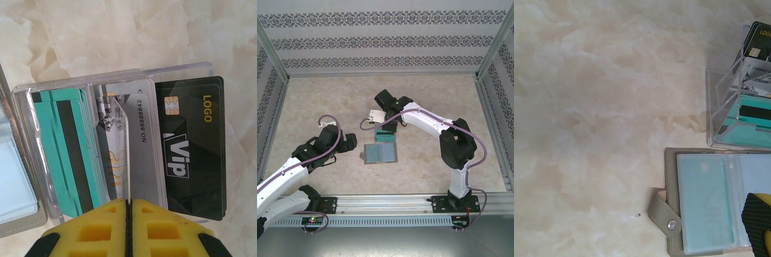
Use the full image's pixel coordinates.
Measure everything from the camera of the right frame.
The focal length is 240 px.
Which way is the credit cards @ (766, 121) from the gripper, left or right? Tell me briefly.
Pretty sure it's right.
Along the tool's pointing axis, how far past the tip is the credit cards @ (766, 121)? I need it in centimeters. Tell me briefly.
15.7 centimetres forward.
